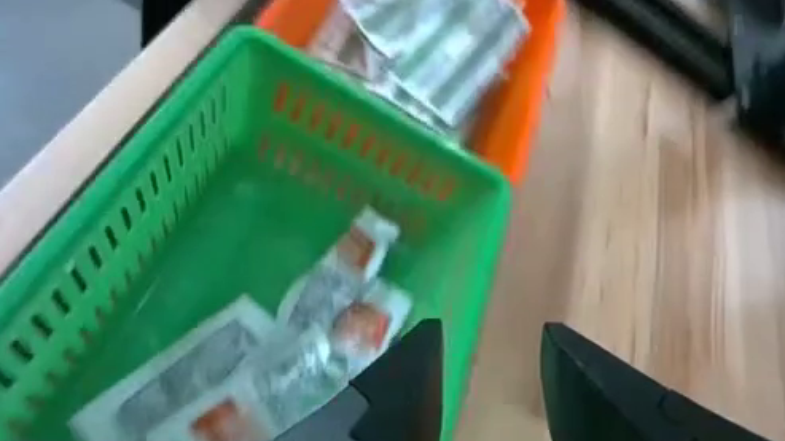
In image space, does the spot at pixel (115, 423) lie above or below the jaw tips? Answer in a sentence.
The spot at pixel (115, 423) appears below the jaw tips in the image.
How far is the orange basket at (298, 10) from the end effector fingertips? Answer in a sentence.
The straight-line distance between the gripper tips and the orange basket at (298, 10) is 16.4 centimeters.
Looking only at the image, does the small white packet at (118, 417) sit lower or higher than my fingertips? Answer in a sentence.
The small white packet at (118, 417) is lower in the image.
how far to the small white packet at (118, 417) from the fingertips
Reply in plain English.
Straight-line range from the fingertips to the small white packet at (118, 417): 12.1 centimeters.
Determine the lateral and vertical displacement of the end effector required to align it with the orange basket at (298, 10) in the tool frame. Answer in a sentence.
Aligning the claw with the orange basket at (298, 10) in the tool frame takes 7.2 centimeters to the left and 7.9 centimeters up.
